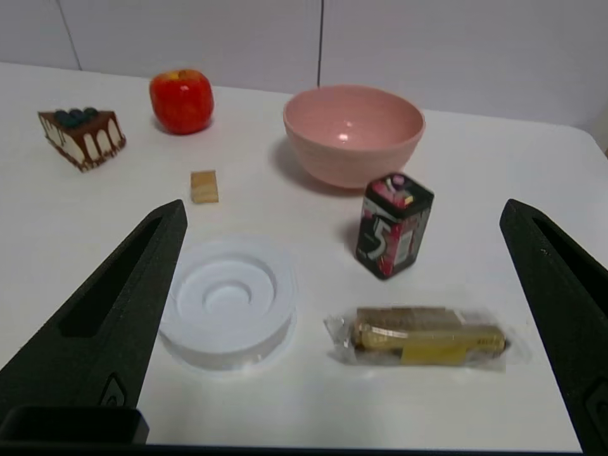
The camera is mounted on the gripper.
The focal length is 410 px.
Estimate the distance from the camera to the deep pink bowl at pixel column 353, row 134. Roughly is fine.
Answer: Somewhere near 0.51 meters.
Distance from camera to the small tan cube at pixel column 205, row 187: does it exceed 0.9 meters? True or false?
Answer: false
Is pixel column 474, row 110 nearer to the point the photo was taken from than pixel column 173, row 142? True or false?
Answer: false
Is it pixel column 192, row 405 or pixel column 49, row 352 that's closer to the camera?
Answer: It's pixel column 49, row 352.
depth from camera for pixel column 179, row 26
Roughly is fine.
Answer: Roughly 0.61 meters.
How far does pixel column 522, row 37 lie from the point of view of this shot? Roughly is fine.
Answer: I'd estimate 0.53 meters.
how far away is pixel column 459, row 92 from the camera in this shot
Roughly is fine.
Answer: 0.59 meters, roughly.
